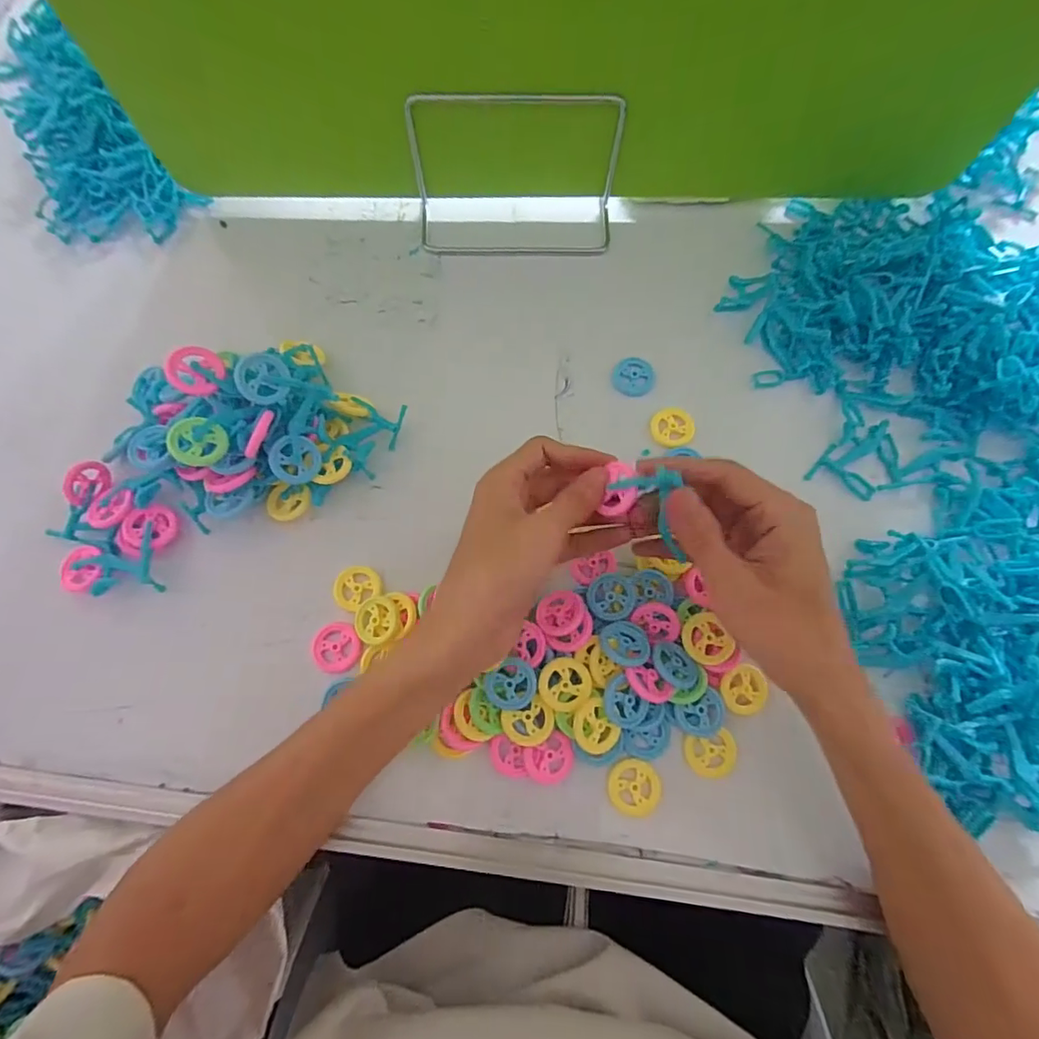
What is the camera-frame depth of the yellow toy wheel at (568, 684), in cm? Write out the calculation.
Edges: (566, 656), (566, 712)
Actual span across the line of sight ≈ 3.2 cm
Span in pixels = 712 - 656 = 56 px
Focal length ≈ 520 px
Distance from the camera = focal length · actual span / span in pixels = 520 · 3.2 / 56 = 29.7 cm
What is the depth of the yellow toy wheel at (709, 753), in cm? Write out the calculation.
Edges: (682, 752), (737, 752)
Actual span across the line of sight ≈ 3.2 cm
Span in pixels = 737 - 682 = 55 px
Distance from the camera = focal length · actual span / span in pixels = 520 · 3.2 / 55 = 30.3 cm
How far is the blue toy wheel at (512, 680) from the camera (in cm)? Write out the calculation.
Edges: (481, 679), (537, 679)
Actual span across the line of sight ≈ 3.2 cm
Span in pixels = 537 - 481 = 56 px
Distance from the camera = focal length · actual span / span in pixels = 520 · 3.2 / 56 = 29.7 cm
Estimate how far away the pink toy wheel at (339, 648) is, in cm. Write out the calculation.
Edges: (337, 621), (337, 675)
Actual span across the line of sight ≈ 3.3 cm
Span in pixels = 675 - 621 = 54 px
Distance from the camera = focal length · actual span / span in pixels = 520 · 3.3 / 54 = 31.8 cm
